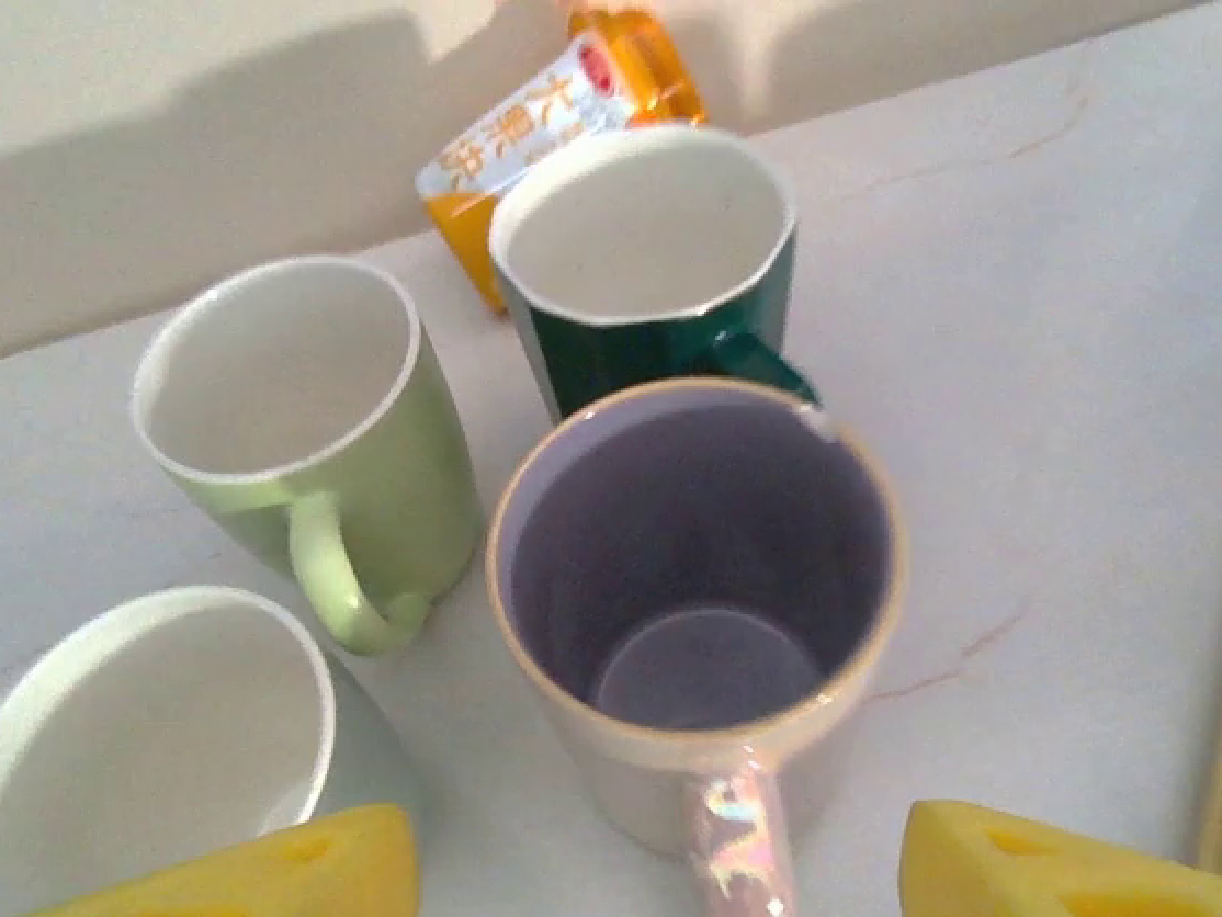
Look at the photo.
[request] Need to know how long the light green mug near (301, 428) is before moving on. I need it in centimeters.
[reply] 11.7 centimeters
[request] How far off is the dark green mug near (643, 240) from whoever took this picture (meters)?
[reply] 0.247 meters
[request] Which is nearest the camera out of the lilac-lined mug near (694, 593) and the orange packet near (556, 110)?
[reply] The lilac-lined mug
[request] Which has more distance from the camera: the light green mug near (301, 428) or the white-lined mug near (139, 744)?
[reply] The light green mug
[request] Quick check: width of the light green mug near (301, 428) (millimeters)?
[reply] 75 millimeters
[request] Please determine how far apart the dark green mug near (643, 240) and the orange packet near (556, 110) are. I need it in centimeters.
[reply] 12.0 centimeters
